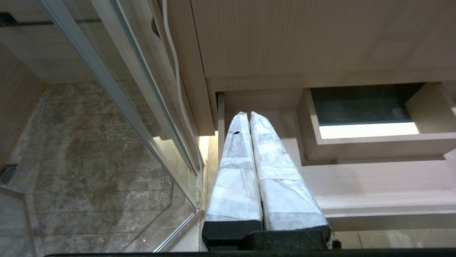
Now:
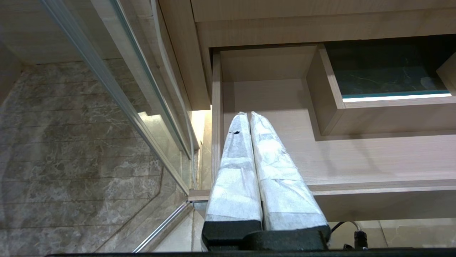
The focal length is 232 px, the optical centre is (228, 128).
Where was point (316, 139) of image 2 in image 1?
[302, 164]
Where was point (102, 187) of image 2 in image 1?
[121, 199]
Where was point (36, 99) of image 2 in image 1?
[57, 118]
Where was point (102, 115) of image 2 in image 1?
[117, 134]
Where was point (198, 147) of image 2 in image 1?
[203, 165]
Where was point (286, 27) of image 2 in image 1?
[278, 78]
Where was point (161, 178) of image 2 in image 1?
[172, 192]
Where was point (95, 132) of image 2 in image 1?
[112, 150]
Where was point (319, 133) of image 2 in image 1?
[305, 159]
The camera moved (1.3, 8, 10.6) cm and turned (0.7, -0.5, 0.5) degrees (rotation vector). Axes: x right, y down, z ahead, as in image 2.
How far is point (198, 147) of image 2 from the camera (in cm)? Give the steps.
In image 1: (203, 165)
Lens distortion: small
With the camera's turn undone = (203, 165) rotated by (-0.7, 0.5, -0.5) degrees = (205, 168)
Parallax in y = 168 - 147 = 21 px
Pixels from centre = 168 - 128 = 40 px
Depth = (focal length * move down - pixels from centre * move ahead) / parallax = (232 * 8 - 40 * 10.6) / 21 = (1856 - 424) / 21 = 1432 / 21 = 68.2 cm
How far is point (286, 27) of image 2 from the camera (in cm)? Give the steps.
In image 1: (278, 78)
Lens distortion: small
With the camera's turn undone = (278, 78) rotated by (-0.7, 0.5, -0.5) degrees = (280, 80)
Parallax in y = 80 - 27 = 53 px
Pixels from centre = 80 - 128 = -48 px
Depth = (focal length * move down - pixels from centre * move ahead) / parallax = (232 * 8 - (-48) * 10.6) / 53 = (1856 - (-508.8)) / 53 = 2364.8 / 53 = 44.6 cm
